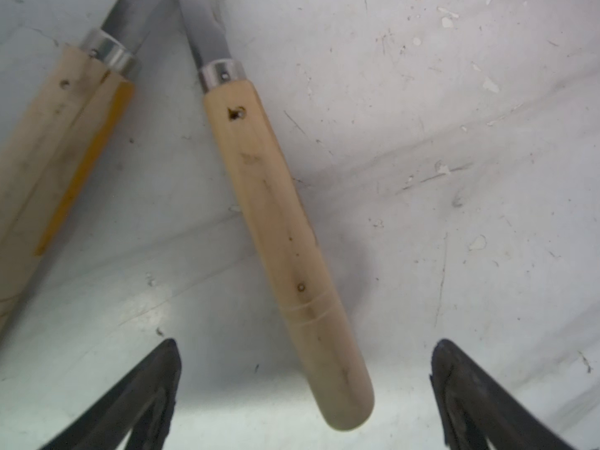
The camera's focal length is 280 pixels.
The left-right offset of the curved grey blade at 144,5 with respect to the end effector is 6.0 cm to the left.
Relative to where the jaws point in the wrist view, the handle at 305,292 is 1.4 cm up.
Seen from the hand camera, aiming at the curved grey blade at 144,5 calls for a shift up.
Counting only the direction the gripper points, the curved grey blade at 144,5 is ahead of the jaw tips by 5.7 cm.
